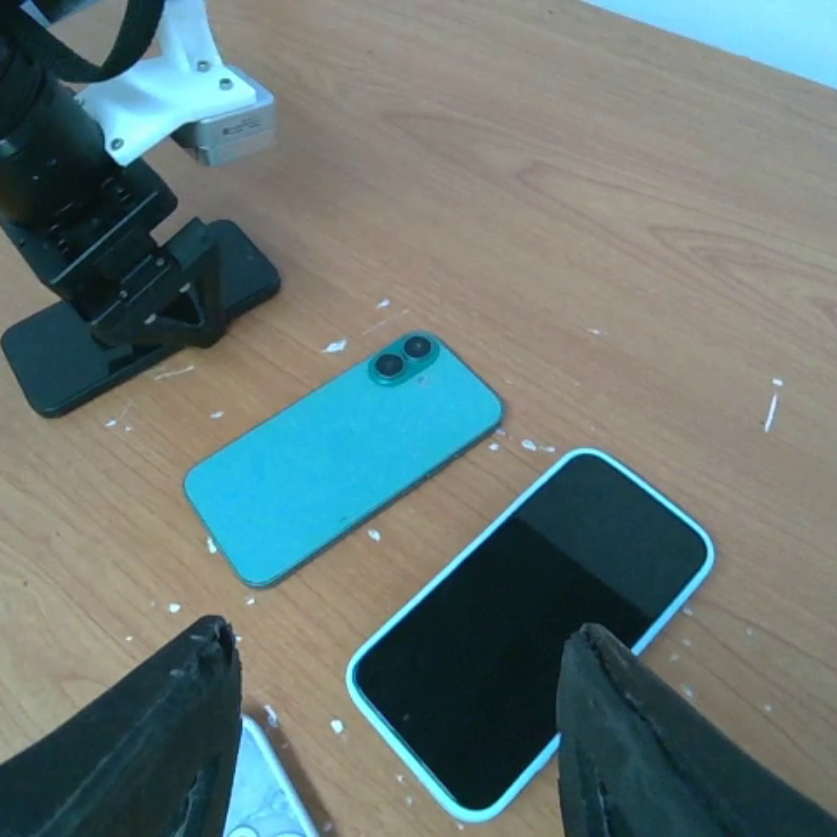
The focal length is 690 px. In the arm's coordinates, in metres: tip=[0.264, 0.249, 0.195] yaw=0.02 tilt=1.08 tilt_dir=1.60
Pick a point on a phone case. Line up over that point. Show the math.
Phone case: pixel (361, 701)
Spot straight below the gripper: (418, 790)
Gap right in the picture ≈ -0.020 m
Gap up in the picture ≈ 0.028 m
Picture right, in the arm's axes = (cos(yaw), sin(yaw)) = (cos(0.02), sin(0.02)) = (1.000, 0.020)
Picture up, in the arm's axes = (-sin(yaw), cos(yaw)) = (-0.020, 1.000)
Move = gap right × picture right + gap up × picture up = -0.020 × (1.000, 0.020) + 0.028 × (-0.020, 1.000) = (-0.021, 0.028) m
Target = tip + move = (0.264, 0.249) + (-0.021, 0.028) = (0.243, 0.277) m
Distance to move = √((-0.021)² + 0.028²) = 0.035 m
Already lined up (within 0.02 m)? 0.035 ≥ 0.02, so no
